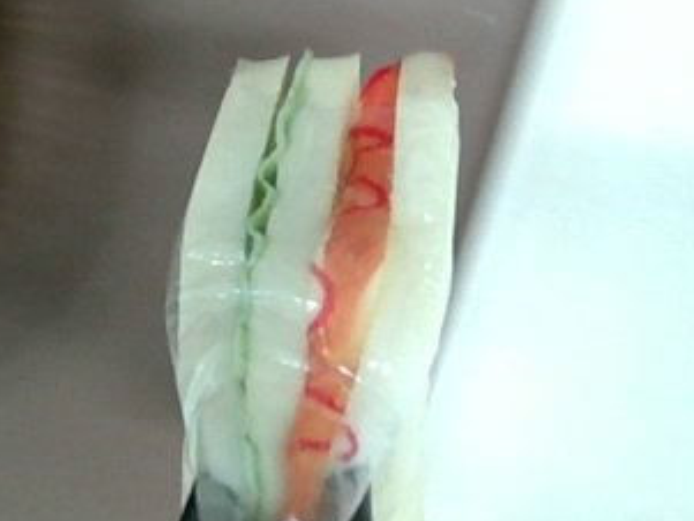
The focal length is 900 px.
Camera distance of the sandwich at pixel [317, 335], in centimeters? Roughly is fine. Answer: 14 centimeters.
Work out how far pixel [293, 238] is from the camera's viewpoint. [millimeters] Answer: 142 millimeters.
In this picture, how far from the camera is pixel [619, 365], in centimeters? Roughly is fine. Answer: 33 centimeters.
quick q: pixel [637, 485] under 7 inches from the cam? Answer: No.
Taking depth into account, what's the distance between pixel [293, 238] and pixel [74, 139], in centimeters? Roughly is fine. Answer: 21 centimeters.
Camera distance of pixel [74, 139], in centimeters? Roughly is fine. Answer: 33 centimeters.
